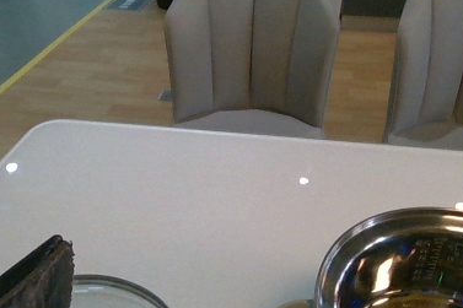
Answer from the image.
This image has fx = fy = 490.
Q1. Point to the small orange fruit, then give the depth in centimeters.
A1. I don't see any small orange fruit in this image.

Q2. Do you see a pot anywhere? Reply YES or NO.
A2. YES.

